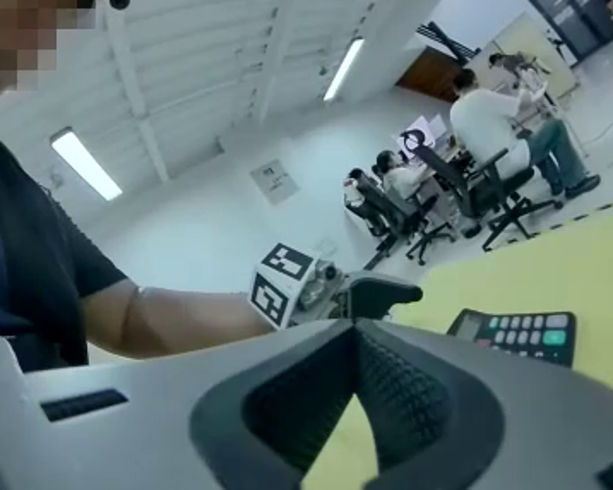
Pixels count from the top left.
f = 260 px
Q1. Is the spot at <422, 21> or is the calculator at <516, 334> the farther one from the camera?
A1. the spot at <422, 21>

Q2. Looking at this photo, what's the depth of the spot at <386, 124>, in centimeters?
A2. 437.2 centimeters

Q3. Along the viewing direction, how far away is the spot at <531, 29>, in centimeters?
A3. 246.6 centimeters

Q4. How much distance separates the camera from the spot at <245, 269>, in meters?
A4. 3.363 meters

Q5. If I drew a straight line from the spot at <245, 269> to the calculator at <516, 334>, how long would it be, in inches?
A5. 129.8 inches

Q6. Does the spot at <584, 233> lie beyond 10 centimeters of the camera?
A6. yes

